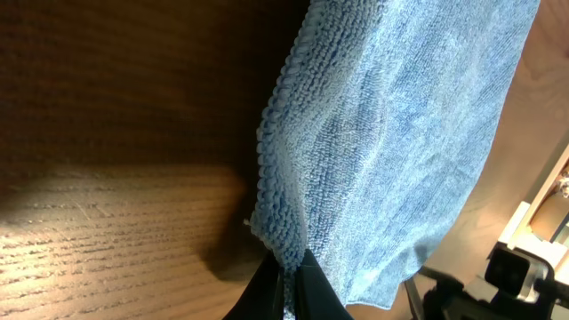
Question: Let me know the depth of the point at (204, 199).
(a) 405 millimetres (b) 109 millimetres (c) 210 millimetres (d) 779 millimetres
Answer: (b) 109 millimetres

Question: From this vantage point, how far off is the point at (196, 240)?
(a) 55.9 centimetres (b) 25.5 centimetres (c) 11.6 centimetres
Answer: (c) 11.6 centimetres

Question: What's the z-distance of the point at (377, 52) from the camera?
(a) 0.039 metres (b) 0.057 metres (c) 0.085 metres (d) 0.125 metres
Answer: (d) 0.125 metres

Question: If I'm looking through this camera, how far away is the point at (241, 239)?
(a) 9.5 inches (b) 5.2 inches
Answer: (b) 5.2 inches

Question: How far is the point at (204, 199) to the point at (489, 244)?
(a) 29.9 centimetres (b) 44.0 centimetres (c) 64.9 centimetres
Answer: (c) 64.9 centimetres

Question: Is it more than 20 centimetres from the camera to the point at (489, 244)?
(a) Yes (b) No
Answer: (a) Yes

